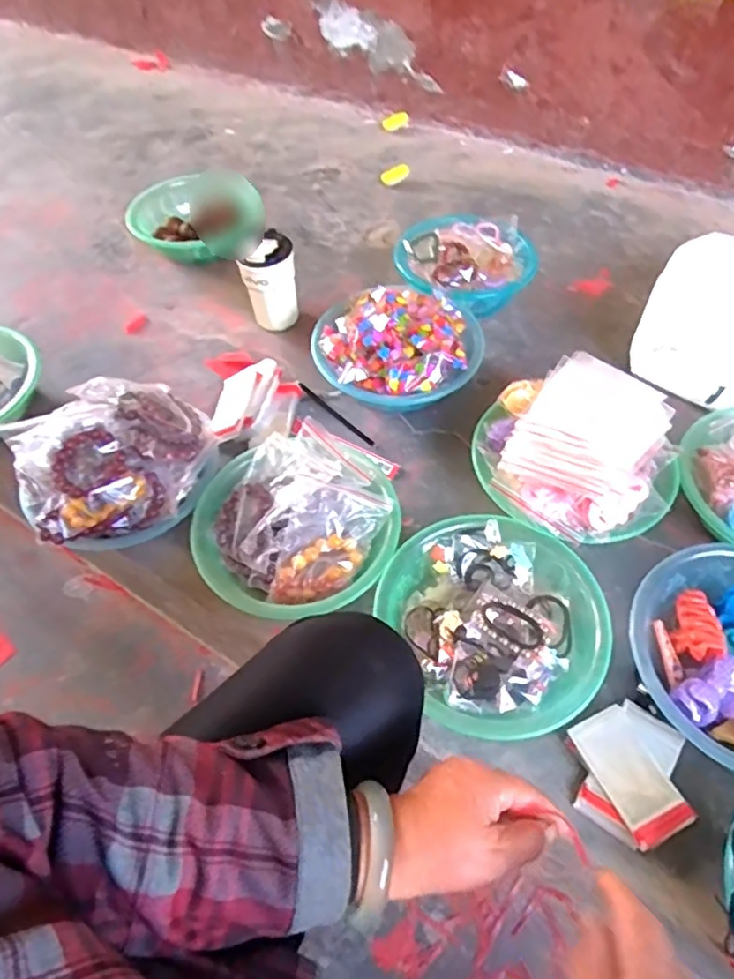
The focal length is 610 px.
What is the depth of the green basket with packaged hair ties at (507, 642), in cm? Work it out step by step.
Endpoints: (373, 615), (611, 617)
Physical size ~ 25.6 cm
Apparent size = sqrt((611 - 373)**2 + (617 - 615)**2) = 238 px
Depth = focal length * physical size / apparent size = 610 * 25.6 / 238 = 65.6 cm
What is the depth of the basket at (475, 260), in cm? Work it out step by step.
Endpoints: (393, 265), (539, 265)
Physical size ~ 23.8 cm
Apparent size = 539 - 393 = 146 px
Depth = focal length * physical size / apparent size = 610 * 23.8 / 146 = 99.4 cm
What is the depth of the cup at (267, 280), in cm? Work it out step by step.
Endpoints: (267, 229), (276, 332)
Physical size ~ 16.1 cm
Apparent size = sqrt((276 - 267)**2 + (332 - 229)**2) = 103 px
Depth = focal length * physical size / apparent size = 610 * 16.1 / 103 = 95.3 cm
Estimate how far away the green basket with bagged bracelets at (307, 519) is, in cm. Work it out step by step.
Endpoints: (192, 519), (401, 519)
Physical size ~ 24.7 cm
Apparent size = 401 - 192 = 209 px
Depth = focal length * physical size / apparent size = 610 * 24.7 / 209 = 72.1 cm
